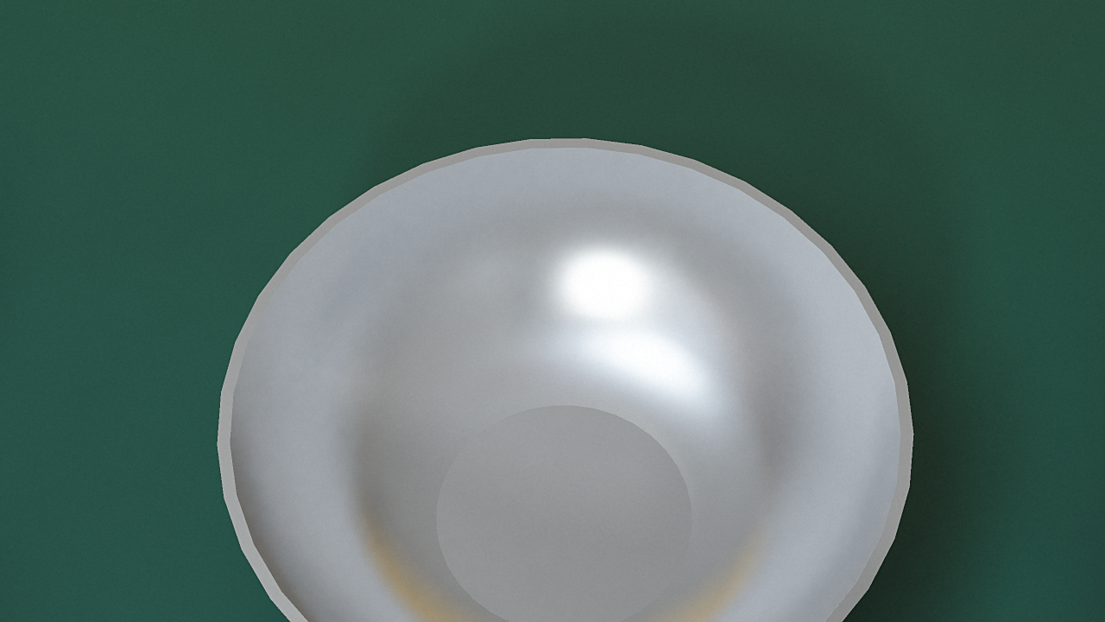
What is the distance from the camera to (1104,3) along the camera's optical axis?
0.66 m

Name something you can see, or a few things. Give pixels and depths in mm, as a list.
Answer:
- bowl (565, 402): 579 mm

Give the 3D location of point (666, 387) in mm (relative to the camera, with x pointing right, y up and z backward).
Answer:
(30, -20, -579)

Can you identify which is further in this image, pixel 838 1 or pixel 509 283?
pixel 838 1

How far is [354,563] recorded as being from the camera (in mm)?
543

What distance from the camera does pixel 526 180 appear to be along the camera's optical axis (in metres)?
0.57

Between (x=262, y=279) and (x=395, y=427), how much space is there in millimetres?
67

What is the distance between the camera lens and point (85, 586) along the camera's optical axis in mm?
554

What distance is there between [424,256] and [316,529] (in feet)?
0.26

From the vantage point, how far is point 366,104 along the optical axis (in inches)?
25.19

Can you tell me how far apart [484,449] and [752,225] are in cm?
9.1

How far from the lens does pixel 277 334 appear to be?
542 millimetres

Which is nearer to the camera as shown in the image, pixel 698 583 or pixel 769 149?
pixel 698 583

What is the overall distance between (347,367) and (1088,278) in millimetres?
208

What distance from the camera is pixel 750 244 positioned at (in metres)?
0.56

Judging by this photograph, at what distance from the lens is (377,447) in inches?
22.24

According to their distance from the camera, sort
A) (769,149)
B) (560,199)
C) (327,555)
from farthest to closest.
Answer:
(769,149) > (560,199) > (327,555)

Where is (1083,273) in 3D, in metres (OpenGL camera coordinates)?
(0.148, 0.010, -0.607)
